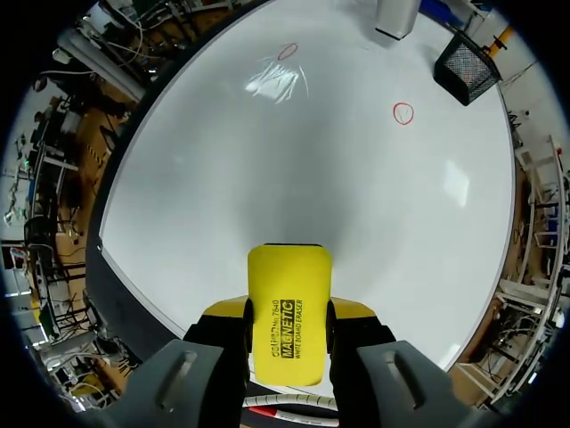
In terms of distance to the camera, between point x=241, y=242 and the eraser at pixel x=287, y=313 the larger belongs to point x=241, y=242.
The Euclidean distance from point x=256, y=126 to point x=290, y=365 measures 199 mm.
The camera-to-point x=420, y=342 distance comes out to 144 mm.
